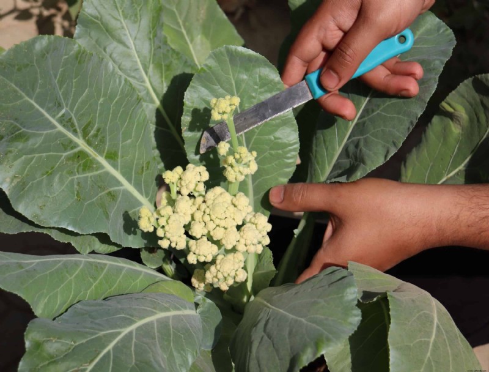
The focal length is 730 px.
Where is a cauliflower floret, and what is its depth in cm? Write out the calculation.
Location: (226, 271)
Edge pixels: (206, 283), (244, 260)
Apparent size = sqrt((244 - 206)^2 + (283 - 260)^2) = 44 px
Physical size ≈ 3.4 cm
Depth = focal length * physical size / apparent size = 730 * 3.4 / 44 = 56.4 cm
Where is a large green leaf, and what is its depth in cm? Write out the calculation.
Location: (379, 113)
Edge pixels: (320, 180), (450, 30)
Apparent size = sqrt((450 - 320)^2 + (180 - 30)^2) = 198 px
Physical size ≈ 17.3 cm
Depth = focal length * physical size / apparent size = 730 * 17.3 / 198 = 63.8 cm
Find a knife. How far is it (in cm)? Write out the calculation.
Location: (301, 93)
Edge pixels: (200, 146), (412, 36)
Apparent size = sqrt((412 - 200)^2 + (146 - 36)^2) = 239 px
Physical size ≈ 20.0 cm
Depth = focal length * physical size / apparent size = 730 * 20.0 / 239 = 61.1 cm
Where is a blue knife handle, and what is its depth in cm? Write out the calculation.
Location: (370, 60)
Edge pixels: (310, 89), (414, 37)
Apparent size = sqrt((414 - 310)^2 + (89 - 37)^2) = 116 px
Physical size ≈ 9.8 cm
Depth = focal length * physical size / apparent size = 730 * 9.8 / 116 = 61.7 cm
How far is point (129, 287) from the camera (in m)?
0.588
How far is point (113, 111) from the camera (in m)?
0.590
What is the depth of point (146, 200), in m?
0.628
